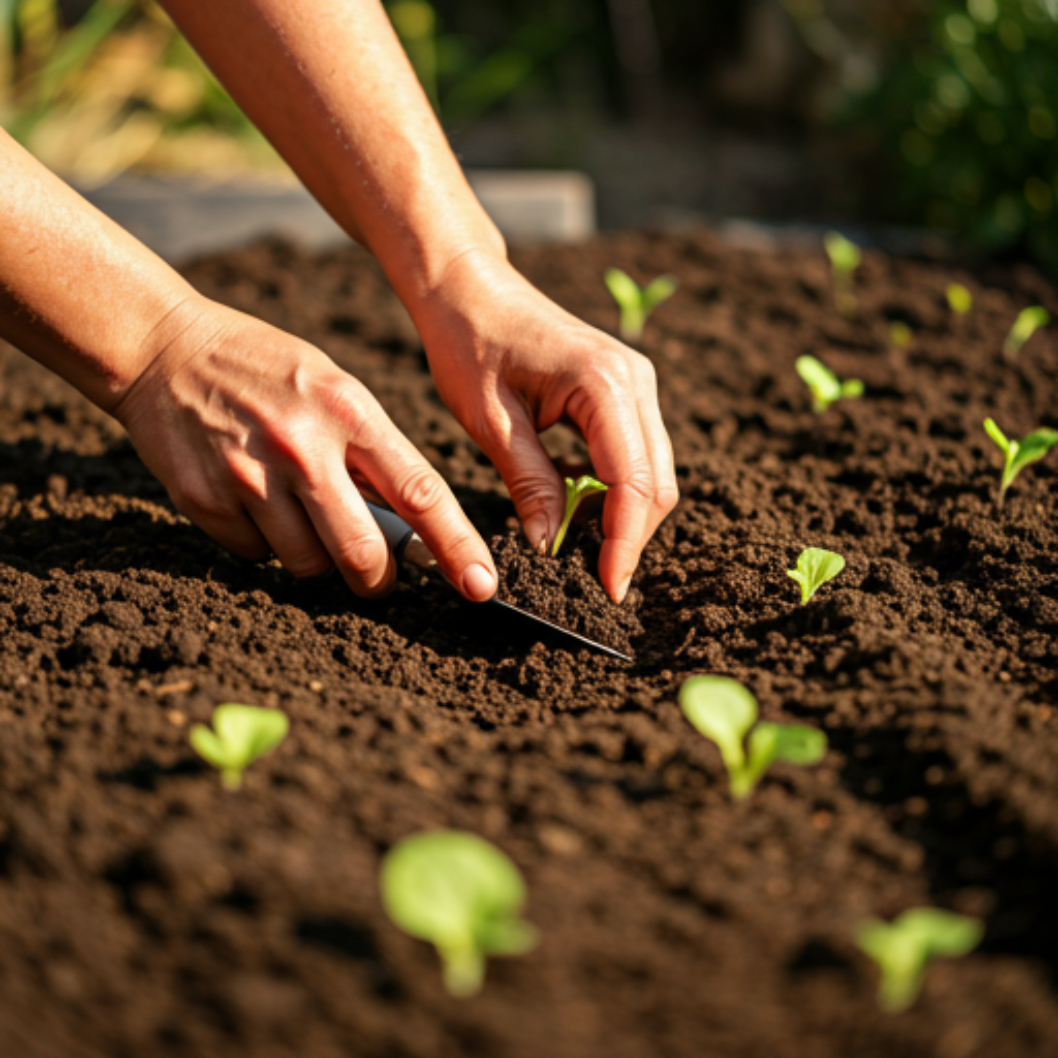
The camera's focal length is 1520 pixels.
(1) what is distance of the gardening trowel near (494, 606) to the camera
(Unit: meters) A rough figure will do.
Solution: 0.61 meters or so.
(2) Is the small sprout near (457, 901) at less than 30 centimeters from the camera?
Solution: No.
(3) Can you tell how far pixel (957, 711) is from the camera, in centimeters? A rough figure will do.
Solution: 52 centimeters, roughly.
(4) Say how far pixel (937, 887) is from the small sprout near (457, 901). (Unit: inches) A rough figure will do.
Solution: The distance is about 6 inches.
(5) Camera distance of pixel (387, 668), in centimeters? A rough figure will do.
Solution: 59 centimeters from the camera.
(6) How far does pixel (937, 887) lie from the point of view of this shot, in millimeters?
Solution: About 470 millimeters from the camera.
